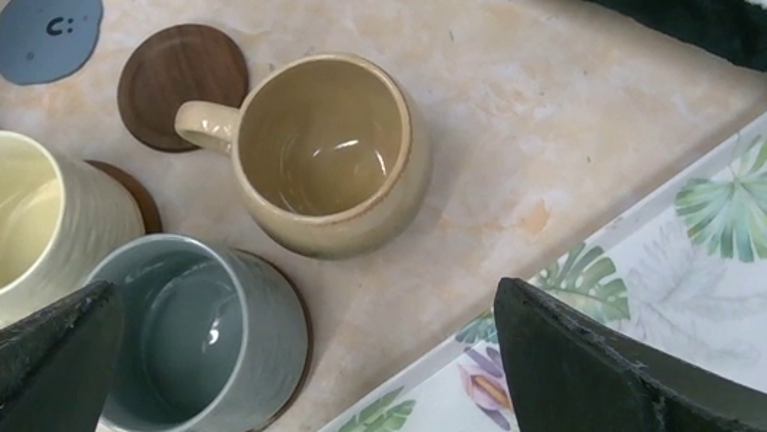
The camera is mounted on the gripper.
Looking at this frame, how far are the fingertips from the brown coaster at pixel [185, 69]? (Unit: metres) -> 0.300 meters.
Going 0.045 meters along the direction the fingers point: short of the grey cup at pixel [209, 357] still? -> Yes.
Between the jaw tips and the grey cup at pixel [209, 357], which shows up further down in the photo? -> The grey cup at pixel [209, 357].
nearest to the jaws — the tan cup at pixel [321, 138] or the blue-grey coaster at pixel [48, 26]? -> The tan cup.
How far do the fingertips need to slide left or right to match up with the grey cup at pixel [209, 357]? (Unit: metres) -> Left: 0.061 meters.
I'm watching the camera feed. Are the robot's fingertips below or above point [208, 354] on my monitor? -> Above.
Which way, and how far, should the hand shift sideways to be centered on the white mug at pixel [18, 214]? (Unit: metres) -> Left: 0.187 meters.
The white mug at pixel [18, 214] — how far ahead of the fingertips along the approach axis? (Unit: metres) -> 0.167 meters.
